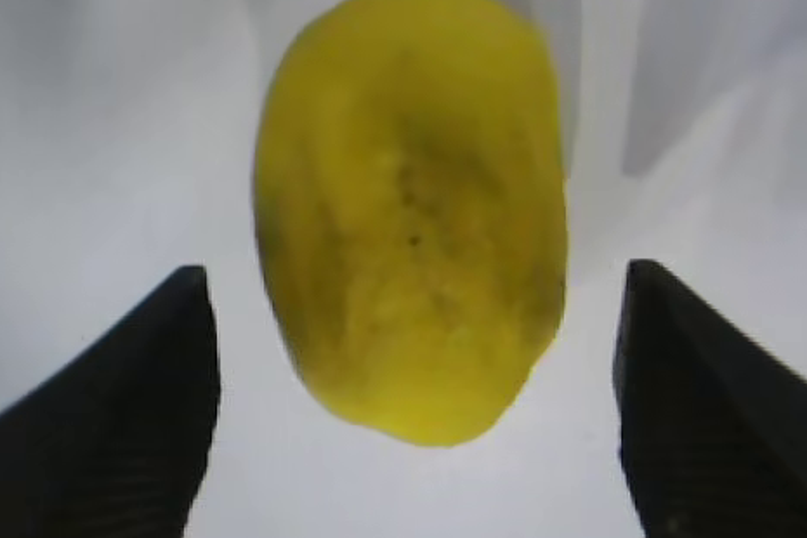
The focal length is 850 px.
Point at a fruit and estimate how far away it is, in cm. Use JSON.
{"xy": [408, 205], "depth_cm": 10.9}
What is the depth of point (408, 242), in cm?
11.0
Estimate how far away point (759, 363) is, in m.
0.090
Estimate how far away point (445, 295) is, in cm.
11.3
